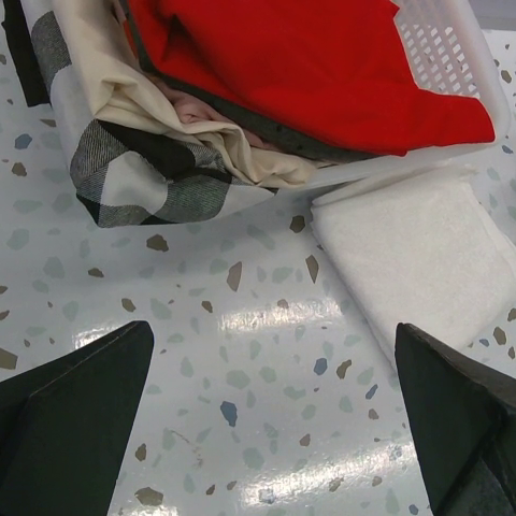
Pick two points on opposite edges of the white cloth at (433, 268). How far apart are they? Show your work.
Physical size: about 16.9 cm
Opposite edges: (383, 184), (474, 338)
Size in pixels = sqrt((474 - 383)^2 + (338 - 184)^2) = 179 px
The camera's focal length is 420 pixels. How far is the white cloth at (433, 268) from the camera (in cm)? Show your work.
Depth = focal length * physical size / size in pixels = 420 * 16.9 / 179 = 39.7 cm
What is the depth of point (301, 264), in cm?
39.8
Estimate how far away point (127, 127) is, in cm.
21.0
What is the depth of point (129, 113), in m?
0.201
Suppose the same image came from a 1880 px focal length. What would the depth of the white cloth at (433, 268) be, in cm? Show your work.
Depth = focal length * physical size / size in pixels = 1880 * 16.9 / 179 = 177.5 cm
